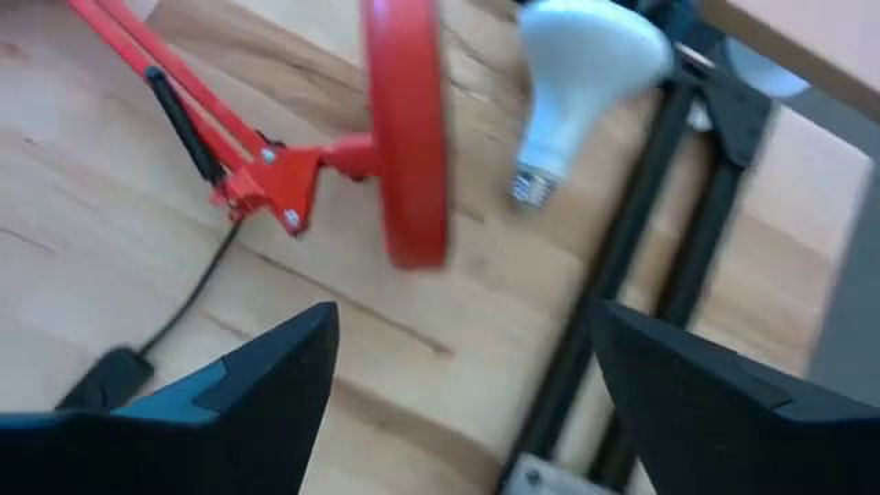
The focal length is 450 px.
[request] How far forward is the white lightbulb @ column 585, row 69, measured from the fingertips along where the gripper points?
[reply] Approx. 6.8 inches.
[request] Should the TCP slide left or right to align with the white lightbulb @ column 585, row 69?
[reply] Right.
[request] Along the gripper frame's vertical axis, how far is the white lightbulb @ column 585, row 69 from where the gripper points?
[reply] Up by 2.5 inches.
